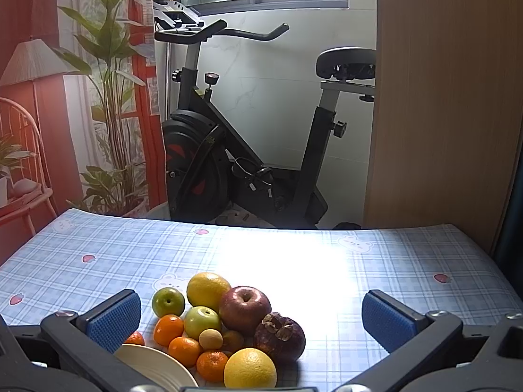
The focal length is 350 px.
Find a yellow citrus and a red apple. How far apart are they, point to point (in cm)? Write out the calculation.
Yellow citrus: pixel (207, 290), depth ≈ 44.8 cm
Red apple: pixel (245, 309), depth ≈ 40.4 cm
Offset across the image ≈ 5.1 cm
Depth offset = 44.8 - 40.4 = 4.4 cm
Total distance = √(offset across the image² + depth offset²) = √(5.1² + 4.4²) = 6.7 cm
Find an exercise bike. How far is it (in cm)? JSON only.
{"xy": [239, 143], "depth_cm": 128.4}
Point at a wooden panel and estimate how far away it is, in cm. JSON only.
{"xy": [450, 82], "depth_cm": 56.1}
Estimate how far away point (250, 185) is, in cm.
106.6
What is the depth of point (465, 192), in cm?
61.9
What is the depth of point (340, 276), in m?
0.53
